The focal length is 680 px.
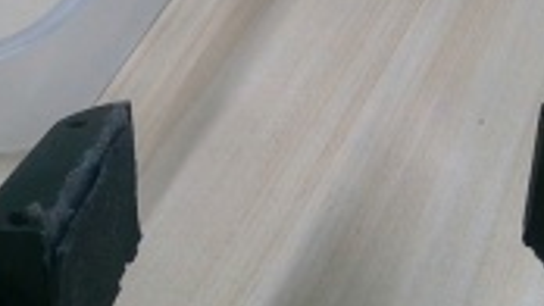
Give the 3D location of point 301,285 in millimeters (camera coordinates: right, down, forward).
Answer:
(7, 30, 159)

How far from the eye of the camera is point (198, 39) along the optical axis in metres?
0.19

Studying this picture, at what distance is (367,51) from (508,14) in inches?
1.90

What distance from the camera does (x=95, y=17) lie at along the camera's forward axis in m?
0.14

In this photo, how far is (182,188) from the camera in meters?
0.17

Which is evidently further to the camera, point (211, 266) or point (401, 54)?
point (401, 54)

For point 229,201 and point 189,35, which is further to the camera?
point 189,35

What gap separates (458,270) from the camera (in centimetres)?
16.3

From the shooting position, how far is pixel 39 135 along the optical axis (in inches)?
6.31

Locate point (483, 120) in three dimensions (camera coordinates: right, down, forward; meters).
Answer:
(0.058, -0.009, 0.184)

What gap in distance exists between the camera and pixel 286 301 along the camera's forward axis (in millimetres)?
156

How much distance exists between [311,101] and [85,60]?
6.1 cm

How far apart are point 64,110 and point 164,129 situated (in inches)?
1.06

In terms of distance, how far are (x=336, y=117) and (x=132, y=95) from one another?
55 millimetres

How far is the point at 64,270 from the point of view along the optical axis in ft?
0.23

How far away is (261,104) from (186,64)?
0.02 m

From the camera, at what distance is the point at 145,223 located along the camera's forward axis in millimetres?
163

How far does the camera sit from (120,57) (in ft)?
0.58

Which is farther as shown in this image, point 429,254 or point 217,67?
point 217,67

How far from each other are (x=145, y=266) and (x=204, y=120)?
0.04 m

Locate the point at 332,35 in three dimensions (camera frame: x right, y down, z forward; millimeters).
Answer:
(18, -34, 195)
